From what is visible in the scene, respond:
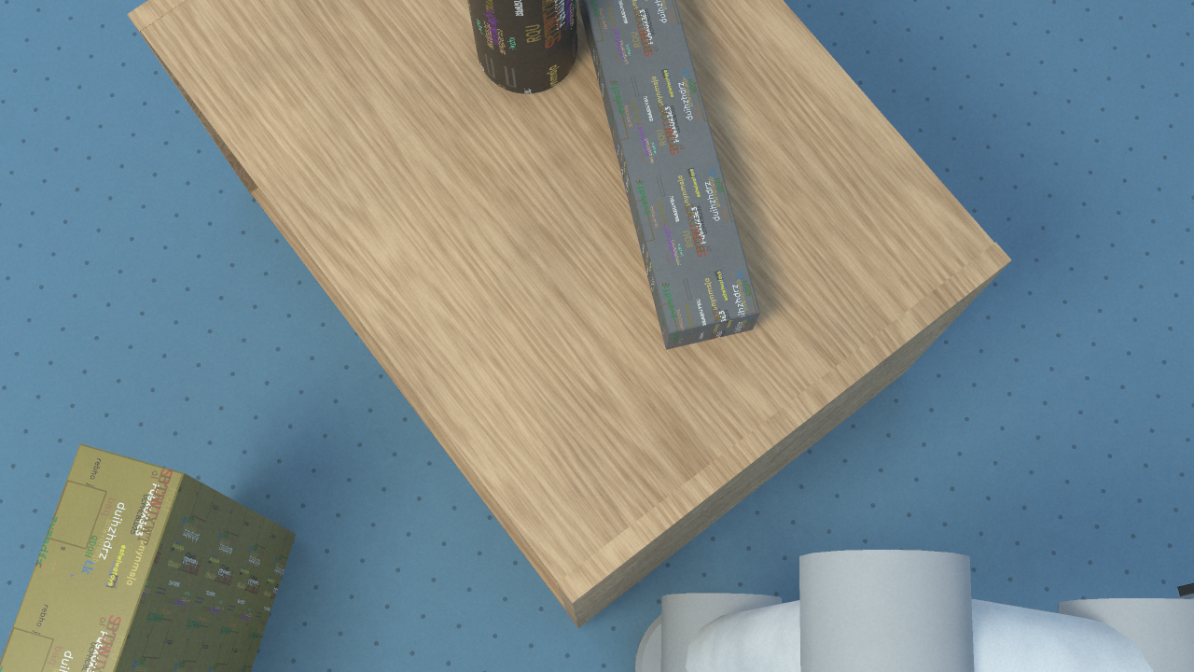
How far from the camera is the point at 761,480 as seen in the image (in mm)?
943

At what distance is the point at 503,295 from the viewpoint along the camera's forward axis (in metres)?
0.751

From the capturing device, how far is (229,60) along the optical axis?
781mm

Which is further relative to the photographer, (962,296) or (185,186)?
(185,186)

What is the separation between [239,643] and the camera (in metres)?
0.919

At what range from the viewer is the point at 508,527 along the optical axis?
3.218 feet

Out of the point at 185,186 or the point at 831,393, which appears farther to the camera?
the point at 185,186

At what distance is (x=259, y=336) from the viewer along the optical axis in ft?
3.361

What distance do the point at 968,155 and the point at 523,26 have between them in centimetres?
47.1

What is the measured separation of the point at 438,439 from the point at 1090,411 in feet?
1.463

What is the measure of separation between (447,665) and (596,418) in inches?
12.20

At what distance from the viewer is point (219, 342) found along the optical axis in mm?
1023

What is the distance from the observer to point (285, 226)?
1031 millimetres

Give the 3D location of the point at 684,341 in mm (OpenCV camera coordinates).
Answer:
(43, 3, 734)

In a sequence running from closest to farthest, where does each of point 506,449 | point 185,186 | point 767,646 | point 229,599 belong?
point 767,646, point 506,449, point 229,599, point 185,186

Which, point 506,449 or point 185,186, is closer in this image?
point 506,449

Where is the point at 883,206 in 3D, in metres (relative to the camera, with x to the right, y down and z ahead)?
(0.148, -0.067, 0.762)

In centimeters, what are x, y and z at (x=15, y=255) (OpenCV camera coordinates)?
(-40.9, -5.7, 103.8)

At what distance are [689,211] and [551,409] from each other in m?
0.120

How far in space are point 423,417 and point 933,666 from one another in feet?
1.732

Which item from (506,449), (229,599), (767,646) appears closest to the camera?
(767,646)

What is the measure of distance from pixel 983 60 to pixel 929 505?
32.9 centimetres

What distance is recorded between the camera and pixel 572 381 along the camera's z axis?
74.0 centimetres
